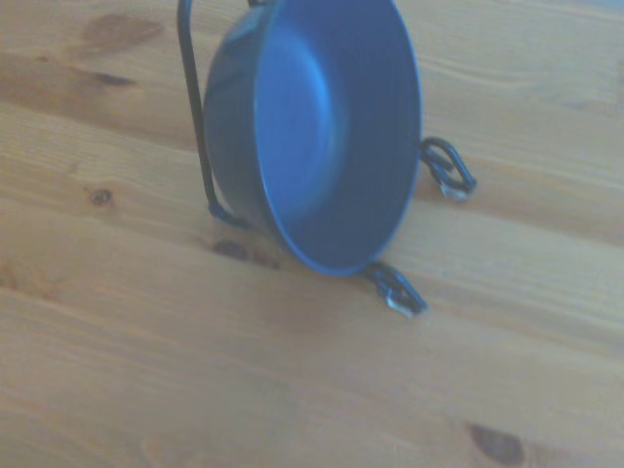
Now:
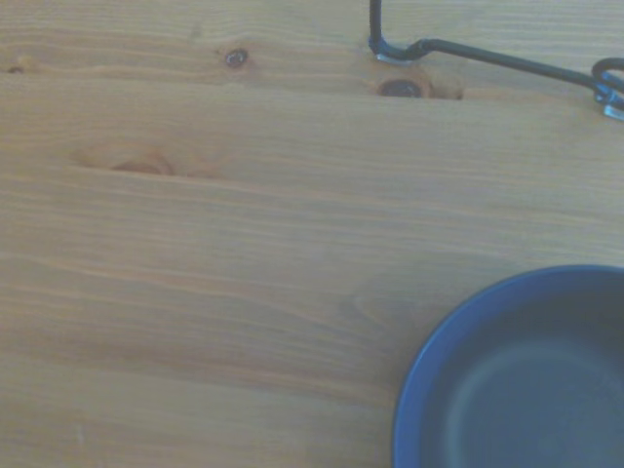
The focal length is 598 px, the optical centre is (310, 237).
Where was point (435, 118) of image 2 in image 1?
[253, 280]
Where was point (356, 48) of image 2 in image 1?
[203, 209]
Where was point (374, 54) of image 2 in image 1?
[213, 217]
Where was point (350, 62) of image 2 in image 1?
[195, 220]
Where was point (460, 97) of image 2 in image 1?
[277, 267]
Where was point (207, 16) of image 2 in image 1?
[85, 157]
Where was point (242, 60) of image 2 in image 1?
[105, 200]
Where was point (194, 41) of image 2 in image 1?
[68, 176]
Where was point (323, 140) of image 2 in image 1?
[154, 282]
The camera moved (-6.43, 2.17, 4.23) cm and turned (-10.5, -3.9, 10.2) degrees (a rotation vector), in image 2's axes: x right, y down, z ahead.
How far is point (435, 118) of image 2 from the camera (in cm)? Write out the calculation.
Same point in image 1: (253, 280)
Lens distortion: small
Without the rotation = (253, 280) rotated by (10.5, 3.9, -10.2) degrees = (292, 176)
Disparity in x = 292 − 435 = -143 px
Pixels from centre = 292 − 310 = -18 px
Depth = (focal length × move right − pixels from centre × move ahead) ÷ disparity = (598 × (-6.43) − (-18) × 4.23) ÷ (-143) = (-3845.14 − (-76.14)) ÷ (-143) = -3769 ÷ (-143) = 26.4 cm
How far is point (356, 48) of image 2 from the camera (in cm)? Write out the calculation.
Same point in image 1: (203, 209)
Lens distortion: small
Without the rotation = (203, 209) rotated by (10.5, 3.9, -10.2) degrees = (229, 115)
Disparity in x = 229 − 356 = -127 px
Pixels from centre = 229 − 310 = -81 px
Depth = (focal length × move right − pixels from centre × move ahead) ÷ disparity = (598 × (-6.43) − (-81) × 4.23) ÷ (-127) = (-3845.14 − (-342.63)) ÷ (-127) = -3502.51 ÷ (-127) = 27.6 cm
